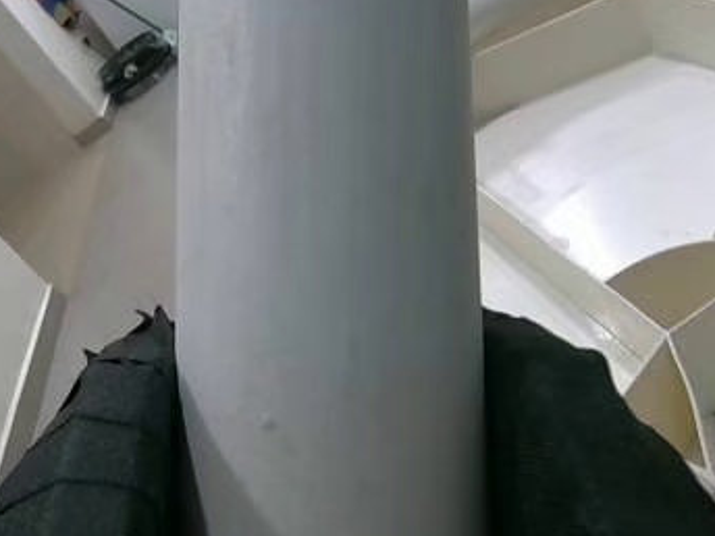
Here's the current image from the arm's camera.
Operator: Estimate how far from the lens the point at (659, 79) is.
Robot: I'd estimate 0.362 meters.
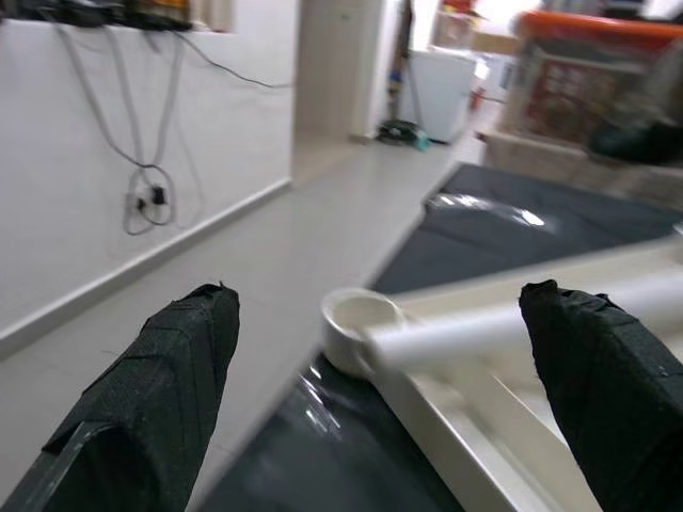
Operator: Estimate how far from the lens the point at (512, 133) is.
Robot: I'd estimate 1.066 meters.
